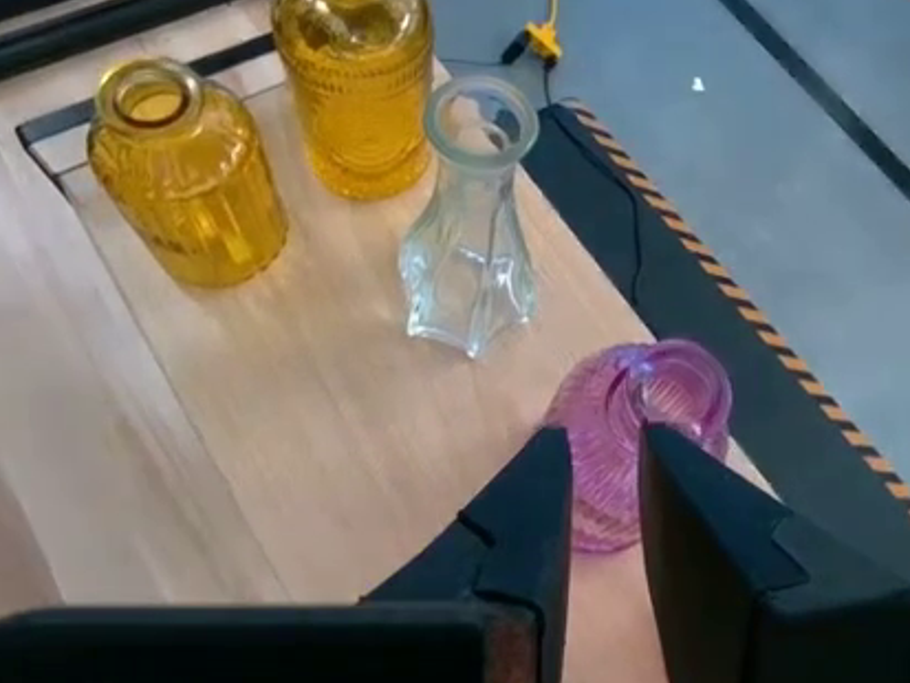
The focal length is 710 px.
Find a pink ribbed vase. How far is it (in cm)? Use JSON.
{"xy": [659, 384], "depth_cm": 20.0}
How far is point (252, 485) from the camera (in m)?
0.292
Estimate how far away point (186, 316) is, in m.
0.316
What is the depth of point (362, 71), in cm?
27.8
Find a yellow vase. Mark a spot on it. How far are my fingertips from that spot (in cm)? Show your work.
Where the fingertips would meet: at (607, 455), depth ~ 10.9 cm
Yellow vase: at (179, 166), depth ~ 25.5 cm
Ahead = object depth - fingertip depth = 25.5 - 10.9 = 14.6 cm
Right of the fingertips ~ -14.0 cm
Down from the fingertips ~ -7.9 cm
Distance = sqrt(ahead**2 + right**2 + down**2) = sqrt(14.6**2 + (-14.0)**2 + (-7.9)**2) = 21.7 cm
